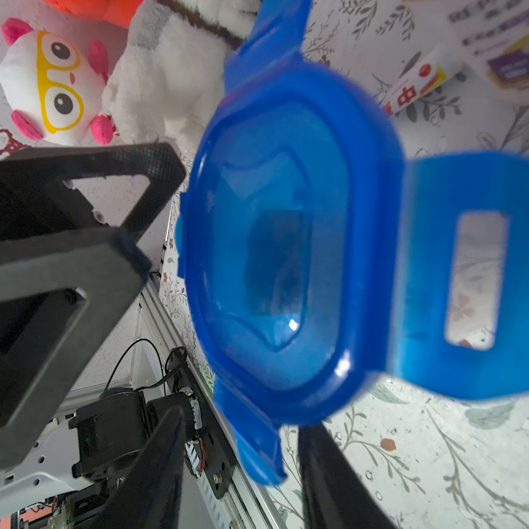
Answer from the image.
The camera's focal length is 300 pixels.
Input: Does reaching the small toothpaste tube at (439, 65) mean moving the hand left or right? Return JSON.
Output: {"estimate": "right"}
Input: Robot, how far forward along the gripper's axis is the small toothpaste tube at (439, 65) from your fingertips (centimeters)? Return JSON.
Output: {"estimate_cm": 12.7}
